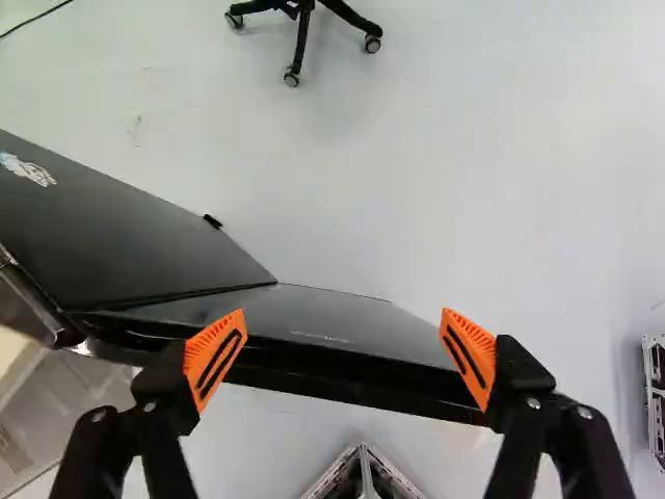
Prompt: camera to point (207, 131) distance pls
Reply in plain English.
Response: 104.8 cm.

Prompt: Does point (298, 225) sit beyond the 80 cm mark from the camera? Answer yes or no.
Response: yes

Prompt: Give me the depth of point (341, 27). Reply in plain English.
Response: Around 109.1 cm.

